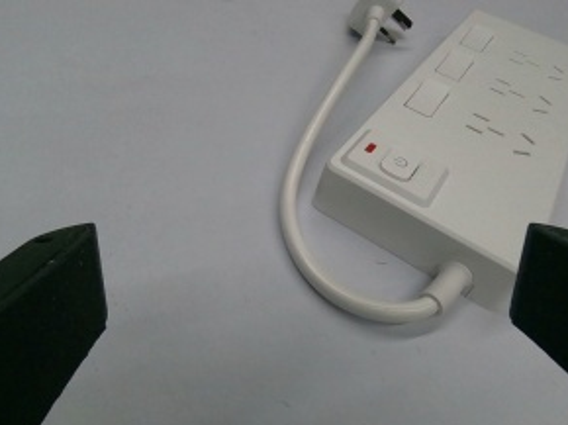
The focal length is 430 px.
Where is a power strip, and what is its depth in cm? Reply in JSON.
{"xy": [463, 138], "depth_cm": 19.3}
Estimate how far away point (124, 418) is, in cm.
12.4
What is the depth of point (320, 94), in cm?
24.2
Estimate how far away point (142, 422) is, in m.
0.124
